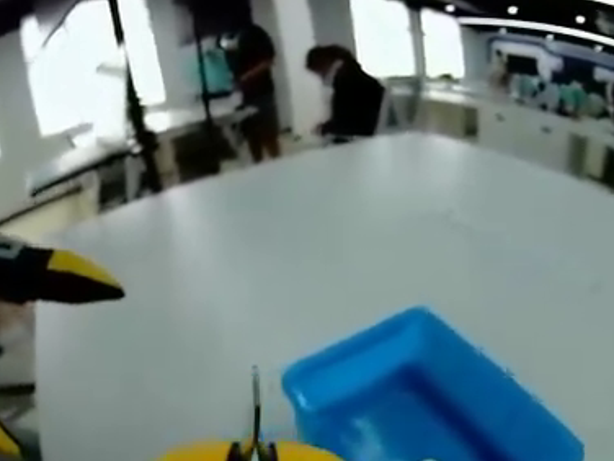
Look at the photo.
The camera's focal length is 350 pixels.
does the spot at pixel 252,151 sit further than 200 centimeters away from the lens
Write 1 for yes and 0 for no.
1
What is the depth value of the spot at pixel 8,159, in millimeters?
2600 millimeters from the camera.
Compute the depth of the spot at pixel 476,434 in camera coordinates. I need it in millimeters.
192 millimeters.
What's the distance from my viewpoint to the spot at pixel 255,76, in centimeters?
Roughly 226.6 centimeters.
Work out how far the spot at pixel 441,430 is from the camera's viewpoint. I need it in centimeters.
Depth: 20.0 centimeters.
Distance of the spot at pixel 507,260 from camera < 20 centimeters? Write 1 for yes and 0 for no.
0
